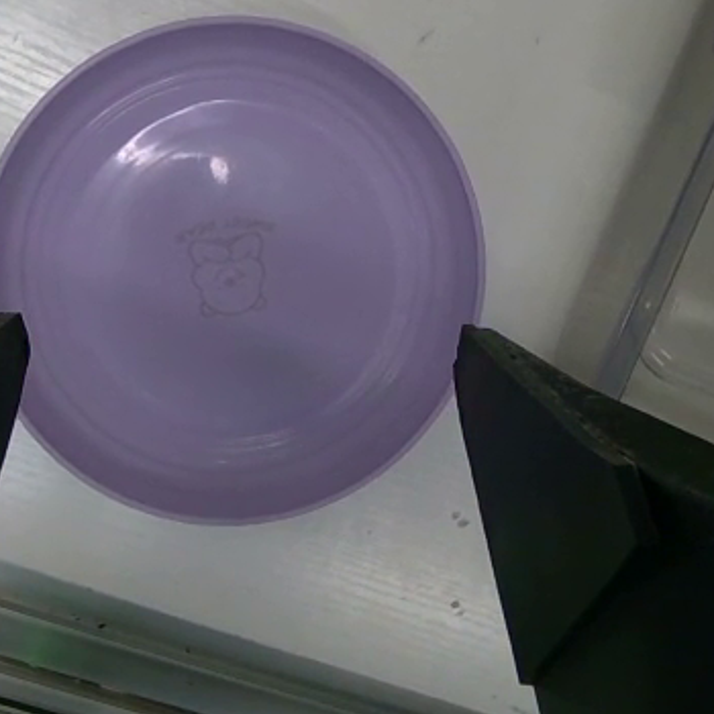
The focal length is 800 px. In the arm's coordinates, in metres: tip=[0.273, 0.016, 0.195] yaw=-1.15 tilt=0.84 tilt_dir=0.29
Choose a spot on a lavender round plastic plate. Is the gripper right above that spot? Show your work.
Lavender round plastic plate: pixel (231, 272)
Going straight down, the gripper lands at: (193, 265)
Offset right in the image ≈ 0.015 m
Offset up in the image ≈ -0.002 m
Image right, in the arm's axes = (cos(yaw), sin(yaw)) = (cos(-1.15), sin(-1.15)) = (0.408, -0.913)
Image up, in the arm's axes = (-sin(yaw), cos(yaw)) = (0.913, 0.408)
Move = offset right * image right + offset up * image up = 0.015 * (0.408, -0.913) + (-0.002) * (0.913, 0.408) = (0.004, -0.015) m
Goal = tip + move = (0.273, 0.016) + (0.004, -0.015) = (0.277, 0.001) m
Length of the move = sqrt(0.004^2 + (-0.015)^2) = 0.016 m
Lined up (within 0.02 m)? 0.016 < 0.02, so yes
